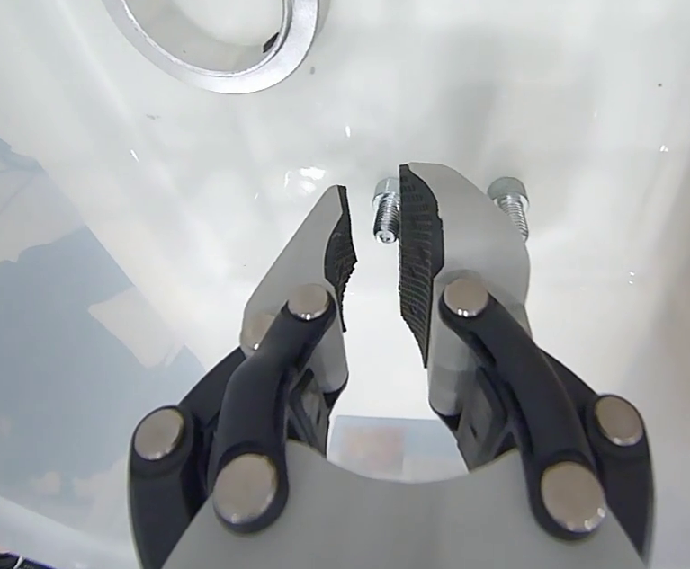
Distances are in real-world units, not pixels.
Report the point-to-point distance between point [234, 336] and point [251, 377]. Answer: 15.9 cm
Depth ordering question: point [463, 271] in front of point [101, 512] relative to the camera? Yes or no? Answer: yes
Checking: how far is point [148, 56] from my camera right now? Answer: 10.4 cm
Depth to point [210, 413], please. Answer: 8.4 cm
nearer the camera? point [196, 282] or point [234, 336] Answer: point [196, 282]
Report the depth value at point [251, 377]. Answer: 8.0 cm
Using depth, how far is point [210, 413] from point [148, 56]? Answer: 8.3 cm
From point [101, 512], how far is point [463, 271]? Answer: 12.4 cm
